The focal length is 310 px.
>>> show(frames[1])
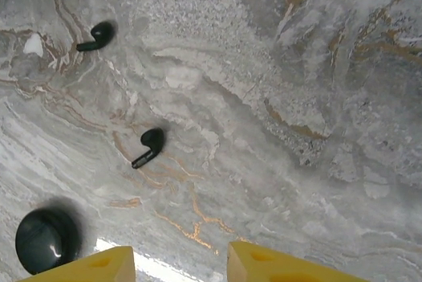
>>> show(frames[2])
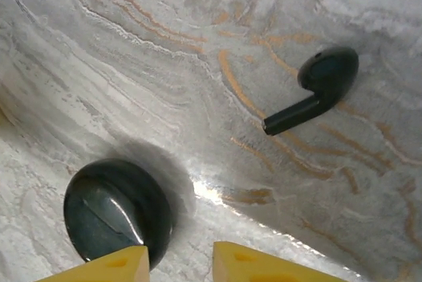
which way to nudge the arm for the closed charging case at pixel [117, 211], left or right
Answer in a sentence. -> The side of the gripper that the closed charging case at pixel [117, 211] is on is the left.
